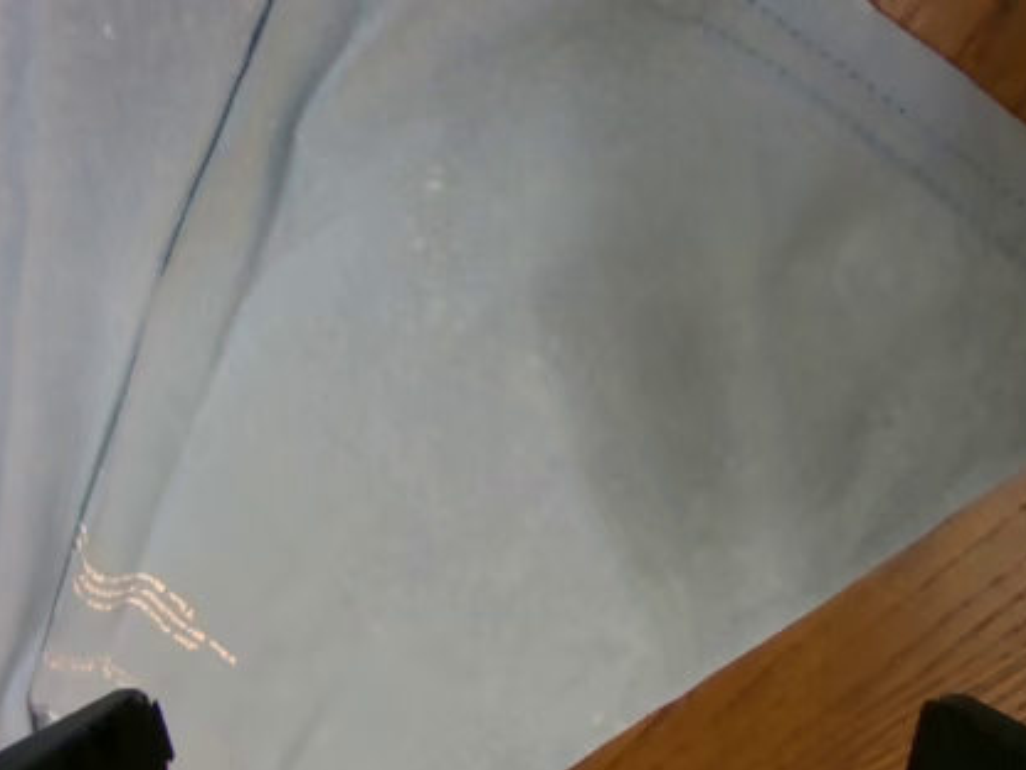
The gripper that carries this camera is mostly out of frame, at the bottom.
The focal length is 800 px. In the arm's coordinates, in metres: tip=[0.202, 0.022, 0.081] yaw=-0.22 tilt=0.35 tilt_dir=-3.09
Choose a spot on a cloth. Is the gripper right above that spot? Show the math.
Cloth: pixel (400, 349)
Going straight down, the gripper lands at: (685, 402)
Error right in the picture ≈ -0.068 m
Error up in the picture ≈ 0.001 m
Picture right, in the arm's axes = (cos(yaw), sin(yaw)) = (cos(-0.22), sin(-0.22)) = (0.976, -0.218)
Picture up, in the arm's axes = (-sin(yaw), cos(yaw)) = (0.218, 0.976)
Move = error right * picture right + error up * picture up = -0.068 * (0.976, -0.218) + 0.001 * (0.218, 0.976) = (-0.066, 0.016) m
Target = tip + move = (0.202, 0.022) + (-0.066, 0.016) = (0.136, 0.038) m
Length of the move = sqrt((-0.066)^2 + 0.016^2) = 0.068 m
Lined up (within 0.02 m)? 0.068 >= 0.02, so no
